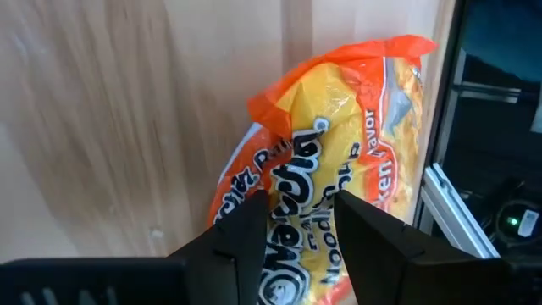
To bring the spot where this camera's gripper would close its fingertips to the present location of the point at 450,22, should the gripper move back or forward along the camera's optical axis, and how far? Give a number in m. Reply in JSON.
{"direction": "forward", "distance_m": 0.069}

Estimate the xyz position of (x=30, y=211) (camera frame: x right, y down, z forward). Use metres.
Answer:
(-0.065, 0.015, 0.072)

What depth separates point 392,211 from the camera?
4.77 inches

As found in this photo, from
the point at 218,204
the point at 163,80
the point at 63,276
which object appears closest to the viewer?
the point at 63,276

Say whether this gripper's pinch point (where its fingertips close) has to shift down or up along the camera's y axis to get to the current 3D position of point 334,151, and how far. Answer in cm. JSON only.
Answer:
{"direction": "up", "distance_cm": 2.0}

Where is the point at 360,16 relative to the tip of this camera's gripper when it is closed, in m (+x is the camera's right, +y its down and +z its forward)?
(0.029, -0.083, 0.015)

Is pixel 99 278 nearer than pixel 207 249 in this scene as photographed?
Yes

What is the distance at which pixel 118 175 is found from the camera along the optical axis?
8.3cm

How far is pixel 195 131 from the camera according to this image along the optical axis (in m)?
0.09

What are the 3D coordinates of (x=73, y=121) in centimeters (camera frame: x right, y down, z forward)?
(-5.3, -0.9, 7.2)

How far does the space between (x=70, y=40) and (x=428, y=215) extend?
10.18 inches

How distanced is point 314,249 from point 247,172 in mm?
39

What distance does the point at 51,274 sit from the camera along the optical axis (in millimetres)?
35

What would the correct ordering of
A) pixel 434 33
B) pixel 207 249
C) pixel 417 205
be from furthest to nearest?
pixel 417 205 → pixel 434 33 → pixel 207 249

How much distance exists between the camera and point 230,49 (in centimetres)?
9.2

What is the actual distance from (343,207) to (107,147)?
75 millimetres

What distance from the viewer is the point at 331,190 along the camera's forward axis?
9.7 centimetres

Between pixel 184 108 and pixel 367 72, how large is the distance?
63 millimetres

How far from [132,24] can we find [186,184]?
52 millimetres

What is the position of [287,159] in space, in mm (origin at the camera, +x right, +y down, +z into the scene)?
(5, 1, 93)

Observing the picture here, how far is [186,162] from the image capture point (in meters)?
0.10

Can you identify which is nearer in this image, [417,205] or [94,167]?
[94,167]

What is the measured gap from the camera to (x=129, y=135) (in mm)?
81

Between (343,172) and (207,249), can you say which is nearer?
(207,249)

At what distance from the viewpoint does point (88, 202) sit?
0.263 feet

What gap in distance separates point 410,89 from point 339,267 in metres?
0.08

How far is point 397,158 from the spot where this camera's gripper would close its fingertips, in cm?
4.5
